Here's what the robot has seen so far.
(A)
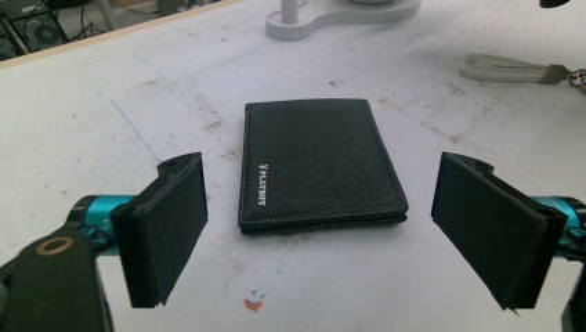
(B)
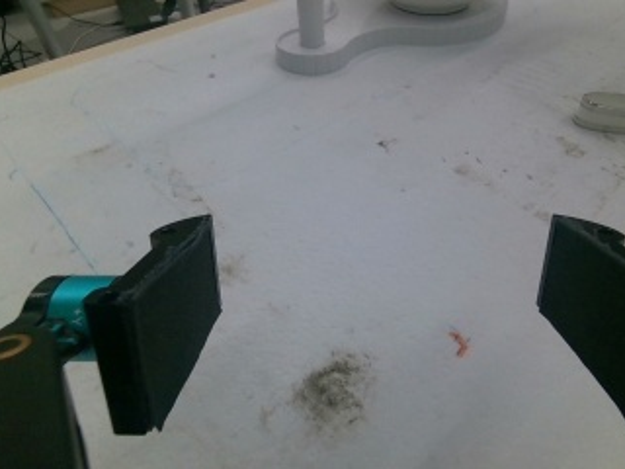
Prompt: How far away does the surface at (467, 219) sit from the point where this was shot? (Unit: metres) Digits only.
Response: 0.216

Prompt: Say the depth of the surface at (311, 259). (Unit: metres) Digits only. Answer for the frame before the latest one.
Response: 0.168

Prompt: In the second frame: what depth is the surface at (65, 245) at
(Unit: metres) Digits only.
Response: 0.218

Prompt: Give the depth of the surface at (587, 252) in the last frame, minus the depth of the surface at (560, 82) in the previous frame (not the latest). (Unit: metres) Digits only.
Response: -0.209

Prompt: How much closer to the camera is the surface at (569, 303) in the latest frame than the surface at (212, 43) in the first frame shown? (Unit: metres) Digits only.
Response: 0.262

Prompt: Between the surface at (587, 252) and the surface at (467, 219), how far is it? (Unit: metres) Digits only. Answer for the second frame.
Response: 0.134

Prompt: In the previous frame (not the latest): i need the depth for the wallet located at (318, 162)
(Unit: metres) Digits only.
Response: 0.199

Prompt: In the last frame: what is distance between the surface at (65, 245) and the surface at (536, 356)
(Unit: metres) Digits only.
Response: 0.222

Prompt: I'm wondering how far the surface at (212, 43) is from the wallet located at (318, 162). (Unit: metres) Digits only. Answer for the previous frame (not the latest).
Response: 0.238

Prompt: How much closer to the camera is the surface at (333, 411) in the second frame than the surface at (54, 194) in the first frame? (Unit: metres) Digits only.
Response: 0.045

